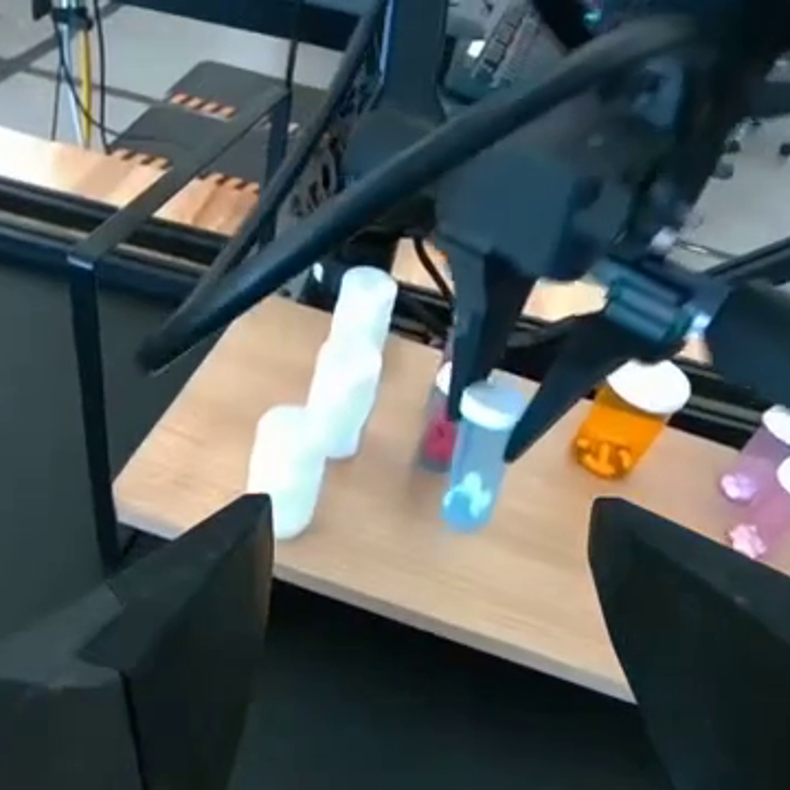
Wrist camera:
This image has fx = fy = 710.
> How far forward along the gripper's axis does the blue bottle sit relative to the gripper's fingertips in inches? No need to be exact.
7 in
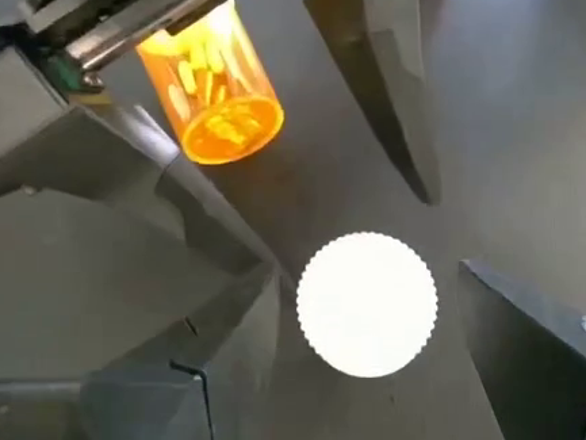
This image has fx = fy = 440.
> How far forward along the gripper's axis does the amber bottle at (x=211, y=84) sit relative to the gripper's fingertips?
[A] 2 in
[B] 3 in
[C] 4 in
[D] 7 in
B
